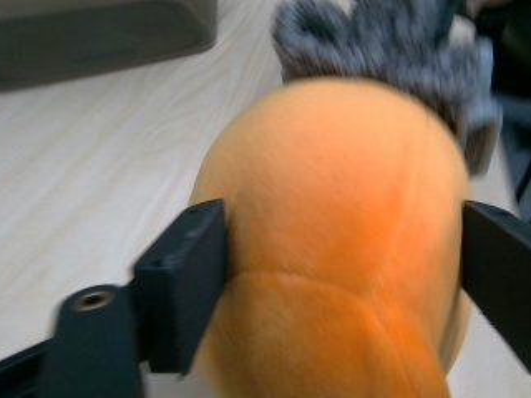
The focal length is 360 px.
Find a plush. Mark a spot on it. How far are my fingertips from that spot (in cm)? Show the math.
Where the fingertips would meet: at (340, 222), depth ≈ 11.4 cm
Plush: at (332, 169), depth ≈ 8.8 cm
Forward = object depth - fingertip depth = 8.8 - 11.4 = -2.6 cm
Right of the fingertips ≈ -0.4 cm
Down from the fingertips ≈ -1.5 cm
Straight-line distance = √(forward² + right² + down²) = √((-2.6)² + (-0.4)² + (-1.5)²) = 3.0 cm
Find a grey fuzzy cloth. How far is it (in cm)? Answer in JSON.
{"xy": [379, 42], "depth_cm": 12.8}
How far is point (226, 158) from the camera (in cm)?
10.3
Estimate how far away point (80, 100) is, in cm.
27.1
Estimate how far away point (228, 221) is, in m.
0.09
